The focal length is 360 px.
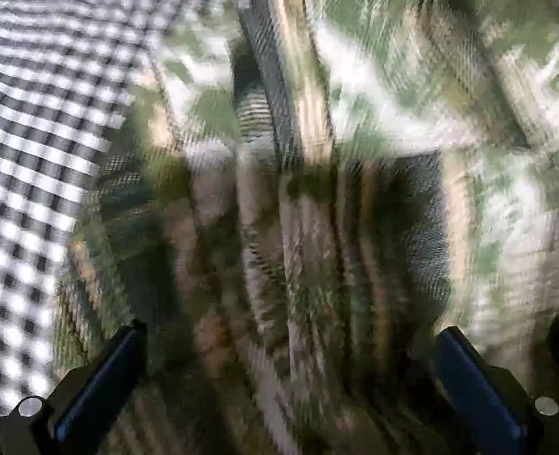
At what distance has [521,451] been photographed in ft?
0.17

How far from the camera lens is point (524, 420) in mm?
56

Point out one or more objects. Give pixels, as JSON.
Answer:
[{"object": "green-and-white patterned garment", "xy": [353, 176]}]

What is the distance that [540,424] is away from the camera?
0.05m

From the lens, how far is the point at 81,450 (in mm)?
64
